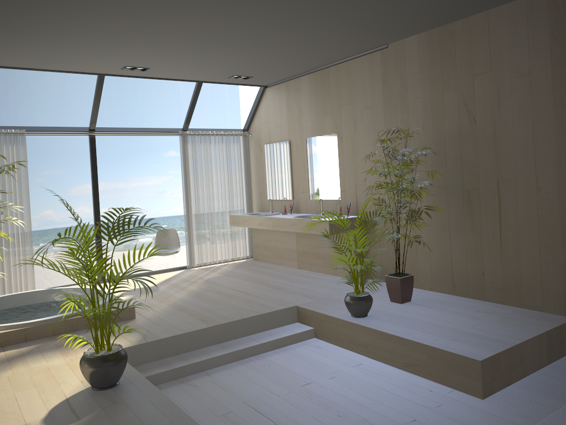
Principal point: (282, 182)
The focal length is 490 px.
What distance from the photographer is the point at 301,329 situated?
4742mm

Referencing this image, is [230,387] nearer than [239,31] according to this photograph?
Yes

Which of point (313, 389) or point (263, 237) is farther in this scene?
point (263, 237)

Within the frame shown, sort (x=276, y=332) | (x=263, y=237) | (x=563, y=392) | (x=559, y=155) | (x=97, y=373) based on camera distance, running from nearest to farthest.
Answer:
(x=97, y=373), (x=563, y=392), (x=559, y=155), (x=276, y=332), (x=263, y=237)

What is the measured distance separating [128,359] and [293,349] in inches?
56.7

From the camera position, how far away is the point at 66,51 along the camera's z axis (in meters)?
5.11

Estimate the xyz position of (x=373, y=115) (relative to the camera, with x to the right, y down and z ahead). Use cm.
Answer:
(107, -80, 582)

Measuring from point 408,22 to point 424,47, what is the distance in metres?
0.48

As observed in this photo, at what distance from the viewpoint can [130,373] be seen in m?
3.42

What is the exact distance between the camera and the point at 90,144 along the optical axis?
6.74 m

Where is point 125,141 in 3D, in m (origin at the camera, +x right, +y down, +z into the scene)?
(-5.44, -1.42, 16.93)

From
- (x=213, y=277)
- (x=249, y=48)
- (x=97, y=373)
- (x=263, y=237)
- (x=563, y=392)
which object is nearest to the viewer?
(x=97, y=373)

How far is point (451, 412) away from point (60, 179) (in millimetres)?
15402

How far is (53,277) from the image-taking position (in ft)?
51.9

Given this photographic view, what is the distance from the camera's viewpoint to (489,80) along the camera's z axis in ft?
15.0

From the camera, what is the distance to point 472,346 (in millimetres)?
3572

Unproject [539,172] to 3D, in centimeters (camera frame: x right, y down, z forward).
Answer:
(223, -9, 425)

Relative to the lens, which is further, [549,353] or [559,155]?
[559,155]

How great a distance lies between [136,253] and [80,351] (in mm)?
13557

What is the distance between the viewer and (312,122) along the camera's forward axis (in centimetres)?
677

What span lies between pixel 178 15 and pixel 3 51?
209cm

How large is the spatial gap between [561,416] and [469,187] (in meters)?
2.28

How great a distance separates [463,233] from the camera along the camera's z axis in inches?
193
